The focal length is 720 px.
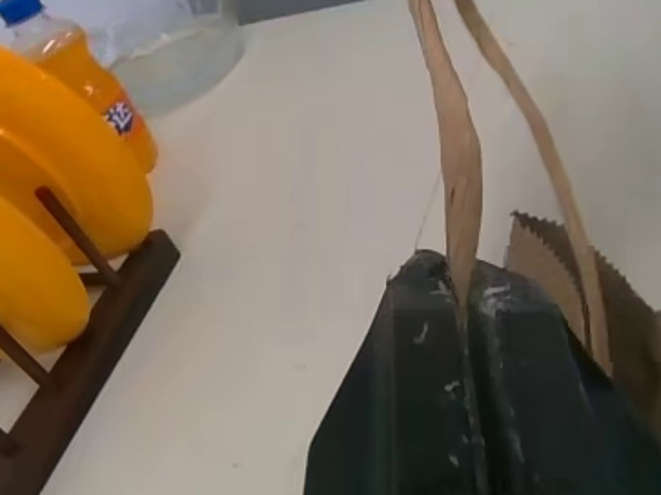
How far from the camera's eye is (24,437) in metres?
0.379

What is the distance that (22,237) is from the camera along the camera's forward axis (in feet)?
1.123

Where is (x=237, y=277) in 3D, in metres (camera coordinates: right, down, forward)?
(-0.055, 0.018, 0.443)

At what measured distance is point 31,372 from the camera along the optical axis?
1.291 ft

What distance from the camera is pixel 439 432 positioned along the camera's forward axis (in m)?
0.061

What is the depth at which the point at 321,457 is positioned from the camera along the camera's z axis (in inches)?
2.56

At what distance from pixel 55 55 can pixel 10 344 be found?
0.803ft

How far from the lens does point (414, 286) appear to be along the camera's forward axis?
0.260ft

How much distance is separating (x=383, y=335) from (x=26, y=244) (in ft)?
1.010

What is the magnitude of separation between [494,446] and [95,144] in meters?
0.357

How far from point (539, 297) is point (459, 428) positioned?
0.021 meters

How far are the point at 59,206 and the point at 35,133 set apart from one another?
5.7 cm

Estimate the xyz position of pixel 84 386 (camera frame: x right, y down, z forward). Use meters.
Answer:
(-0.130, 0.074, 0.398)

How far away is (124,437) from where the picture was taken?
37.4 cm

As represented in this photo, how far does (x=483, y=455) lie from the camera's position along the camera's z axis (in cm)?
6.0

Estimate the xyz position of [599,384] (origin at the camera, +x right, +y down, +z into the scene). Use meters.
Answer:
(0.024, 0.013, 0.064)

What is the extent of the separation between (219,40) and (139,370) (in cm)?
38.8

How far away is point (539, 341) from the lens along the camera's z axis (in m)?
0.068
